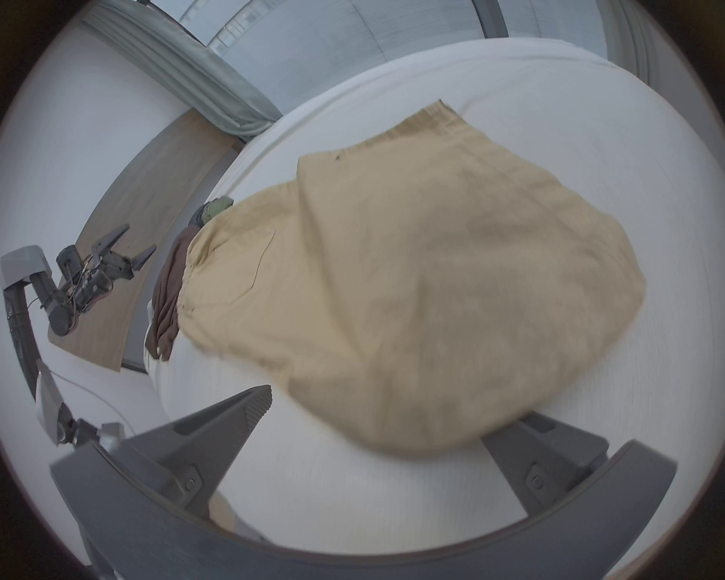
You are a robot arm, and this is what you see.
Q: Give me the depth of the point at x=466, y=324.
Options: 3.6in | 2.1in
A: 3.6in
Q: What's the depth of the point at x=237, y=139 in this frame?
Options: 6.0in | 11.1in | 37.4in | 20.3in
A: 37.4in
Q: Measure the straight-line distance from the point at x=261, y=239 to the point at x=513, y=163.
Options: 10.8in | 16.7in | 25.6in
A: 10.8in
Q: State how much farther from the camera the point at x=261, y=239 is than the point at x=386, y=417.
Options: 10.2in | 3.0in | 5.5in | 1.6in
A: 5.5in
